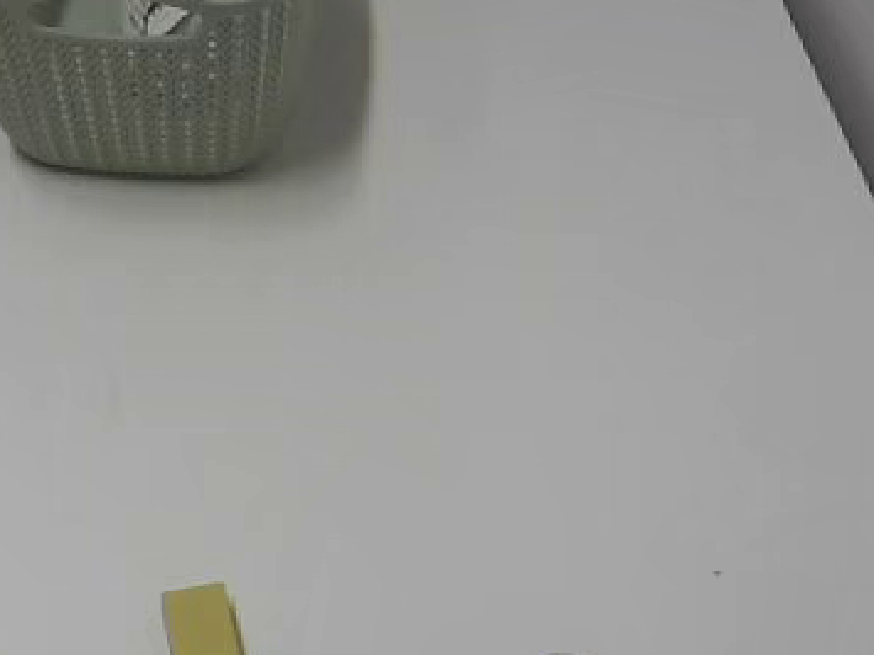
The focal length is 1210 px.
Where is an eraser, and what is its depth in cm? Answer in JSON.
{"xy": [198, 614], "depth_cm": 38.1}
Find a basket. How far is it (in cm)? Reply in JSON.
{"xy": [99, 97], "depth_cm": 48.9}
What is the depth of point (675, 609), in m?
0.398
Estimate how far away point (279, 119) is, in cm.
52.0
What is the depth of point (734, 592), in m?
0.403
